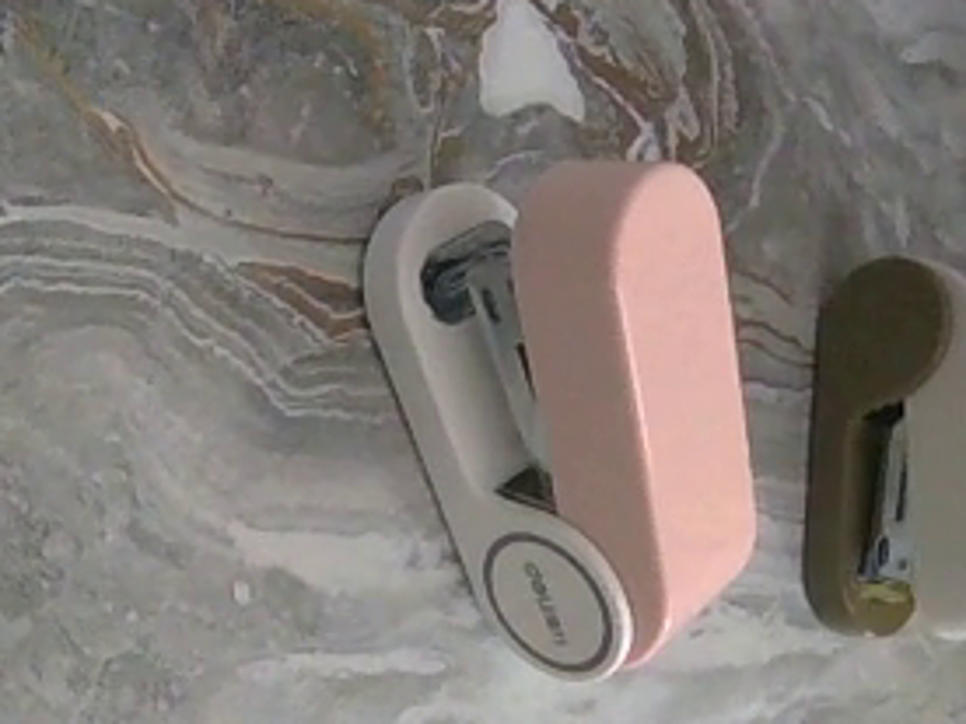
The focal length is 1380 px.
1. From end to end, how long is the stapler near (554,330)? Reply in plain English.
Lengthwise, the stapler near (554,330) comes in at around 2.4 inches.
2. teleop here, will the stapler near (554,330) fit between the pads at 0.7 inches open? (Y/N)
N
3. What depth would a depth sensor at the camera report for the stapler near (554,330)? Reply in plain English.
The stapler near (554,330) has a depth from the camera of 6.3 inches.
